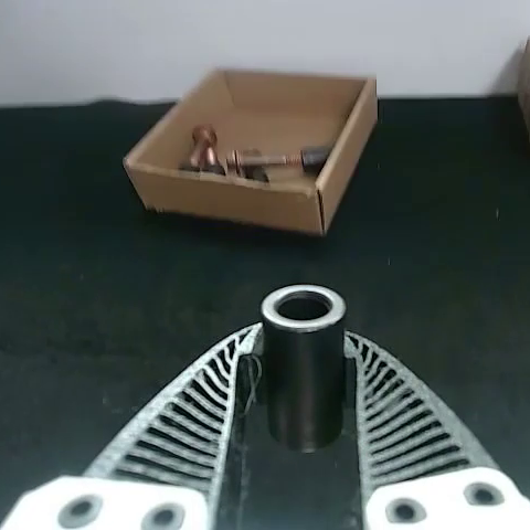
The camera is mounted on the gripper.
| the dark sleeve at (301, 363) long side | 4.2 centimeters |
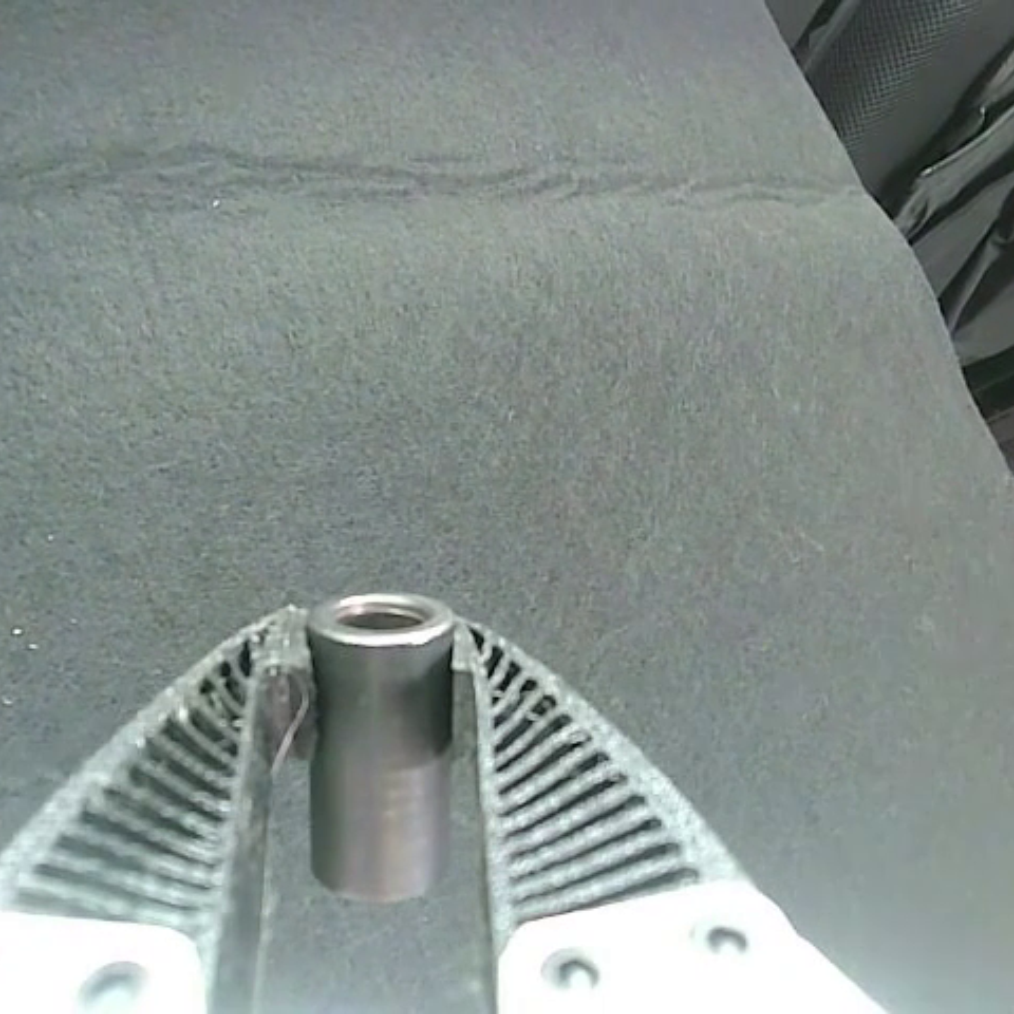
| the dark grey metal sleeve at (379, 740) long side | 4.2 centimeters |
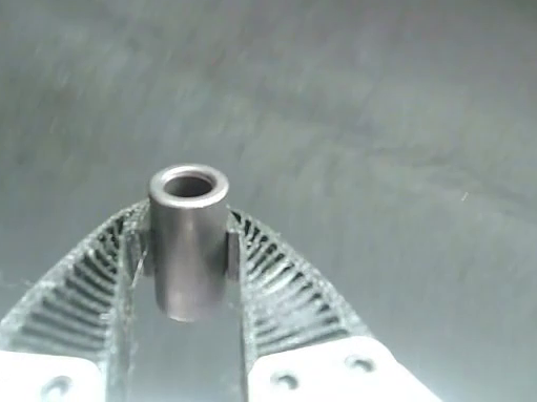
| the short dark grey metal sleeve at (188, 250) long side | 4.3 centimeters |
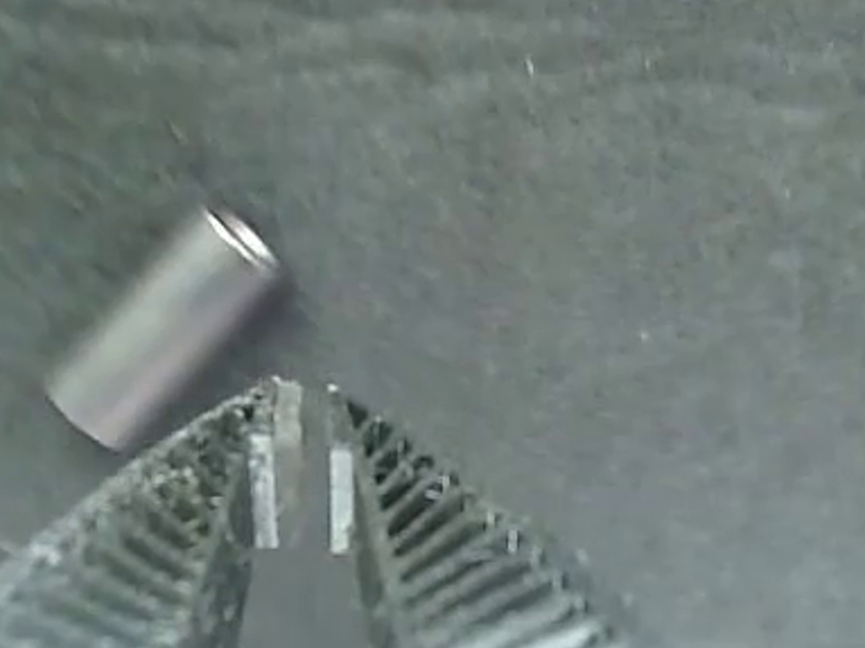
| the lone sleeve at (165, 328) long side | 4.0 centimeters |
